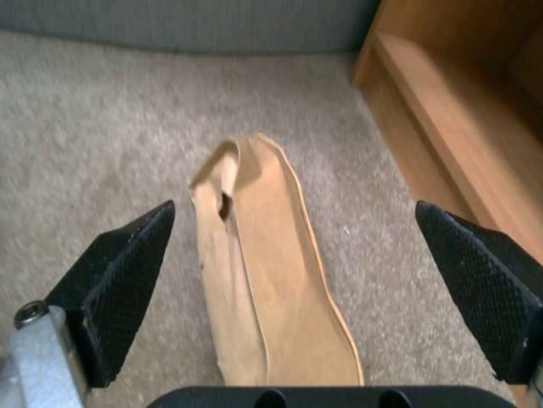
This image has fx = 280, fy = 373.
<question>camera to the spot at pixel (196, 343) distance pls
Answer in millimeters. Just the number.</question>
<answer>249</answer>
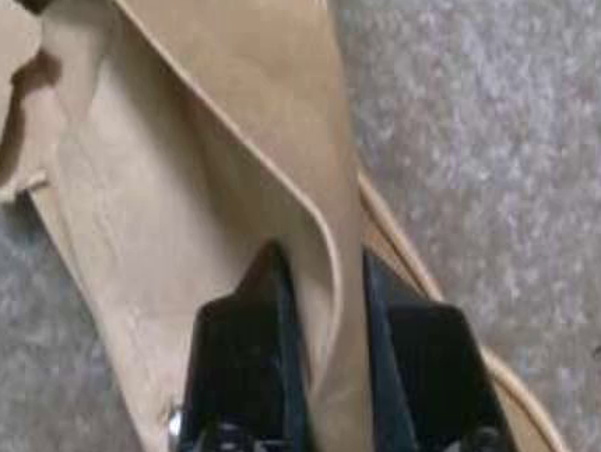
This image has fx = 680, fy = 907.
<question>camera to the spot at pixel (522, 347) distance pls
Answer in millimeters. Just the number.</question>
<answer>211</answer>
